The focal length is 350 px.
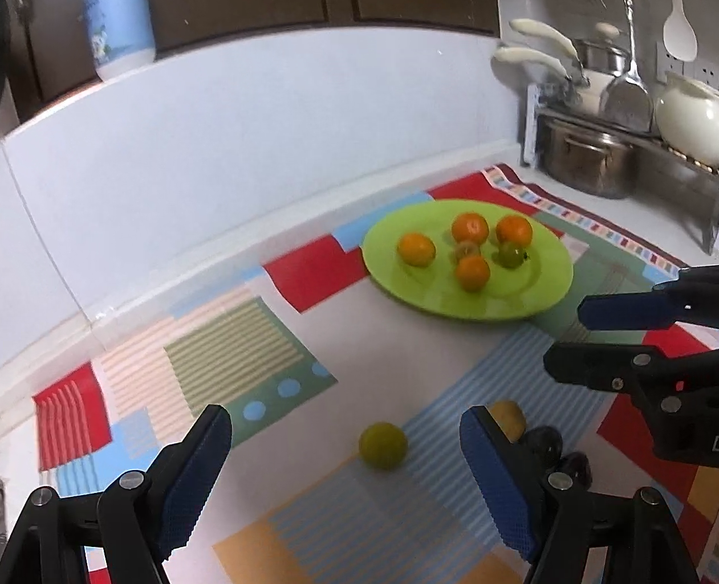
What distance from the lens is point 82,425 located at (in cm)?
21.4

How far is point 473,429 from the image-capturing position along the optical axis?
0.10 metres

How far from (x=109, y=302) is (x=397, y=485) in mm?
293

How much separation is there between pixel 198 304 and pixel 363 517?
0.24 m

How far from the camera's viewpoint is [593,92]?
0.40m

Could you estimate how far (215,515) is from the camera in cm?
16.8

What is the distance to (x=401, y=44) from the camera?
336mm

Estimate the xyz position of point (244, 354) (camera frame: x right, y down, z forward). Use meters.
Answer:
(-0.094, 0.050, 0.273)

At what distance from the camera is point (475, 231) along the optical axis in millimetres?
338

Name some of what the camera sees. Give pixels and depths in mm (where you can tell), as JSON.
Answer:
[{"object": "colourful mat", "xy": [257, 341], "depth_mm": 284}, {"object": "bottle", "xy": [116, 11]}, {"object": "green fruit", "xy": [382, 445], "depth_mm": 182}, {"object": "white jug", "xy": [694, 121]}, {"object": "lime-green plate", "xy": [406, 284], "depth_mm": 302}, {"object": "yellow fruit", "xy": [508, 417], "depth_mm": 184}]

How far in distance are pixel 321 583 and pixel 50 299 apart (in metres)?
0.31

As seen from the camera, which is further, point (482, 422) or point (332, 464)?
point (332, 464)

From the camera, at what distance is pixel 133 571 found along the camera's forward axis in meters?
0.04

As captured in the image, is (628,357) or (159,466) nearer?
(159,466)

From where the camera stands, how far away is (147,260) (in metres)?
0.28

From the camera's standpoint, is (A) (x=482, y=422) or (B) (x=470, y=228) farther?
(B) (x=470, y=228)

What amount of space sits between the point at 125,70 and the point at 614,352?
1.200 ft

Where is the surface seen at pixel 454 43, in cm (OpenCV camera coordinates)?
(13.2, -34.2, 37.8)
